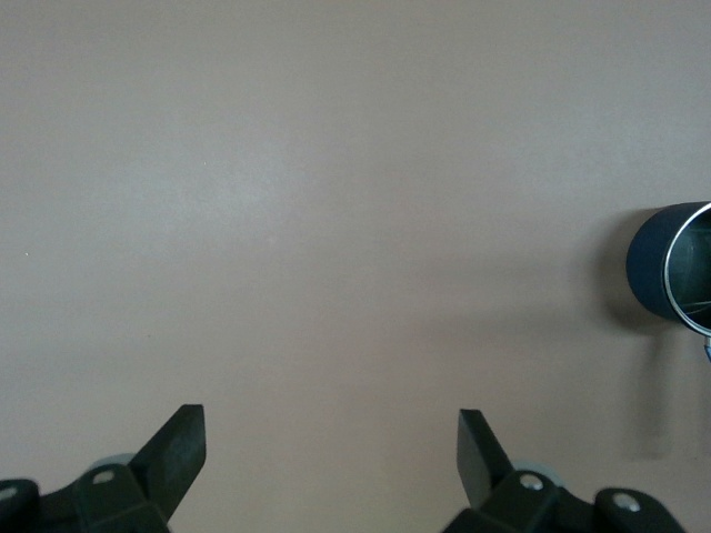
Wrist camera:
**Question:** How far away from the viewer does the surface at (109, 274) sit? Round it. Say it as you would aloud.
**Answer:** sixty-one centimetres

**Question:** Camera distance of the surface at (370, 458)? Round it. Say it as you would aloud.
**Answer:** sixty-two centimetres

**Question:** What depth does the camera see the surface at (71, 334) at? Round it. Say it as you would aloud.
**Answer:** sixty-two centimetres

